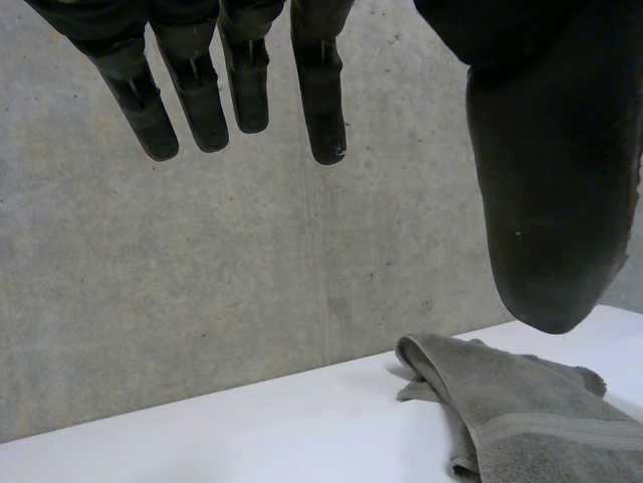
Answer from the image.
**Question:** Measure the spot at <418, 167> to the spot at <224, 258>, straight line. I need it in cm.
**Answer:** Approximately 38.9 centimetres.

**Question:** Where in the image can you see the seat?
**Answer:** Can't see any seat.

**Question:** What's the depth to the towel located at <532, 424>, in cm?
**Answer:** Approximately 38.2 centimetres.

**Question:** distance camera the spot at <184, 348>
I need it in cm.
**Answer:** Approximately 63.9 centimetres.

